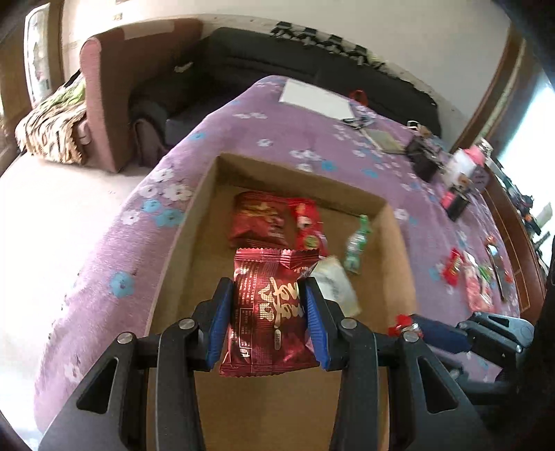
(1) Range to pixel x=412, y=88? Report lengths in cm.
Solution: Approximately 106.7 cm
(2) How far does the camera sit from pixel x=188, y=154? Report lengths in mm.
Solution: Approximately 236 mm
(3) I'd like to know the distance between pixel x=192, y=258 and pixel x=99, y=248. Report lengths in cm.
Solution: Approximately 9.3 cm
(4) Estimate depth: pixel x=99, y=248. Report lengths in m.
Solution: Approximately 0.150 m
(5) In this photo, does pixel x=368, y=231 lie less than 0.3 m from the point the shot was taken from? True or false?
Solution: True
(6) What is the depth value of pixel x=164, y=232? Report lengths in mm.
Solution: Approximately 173 mm
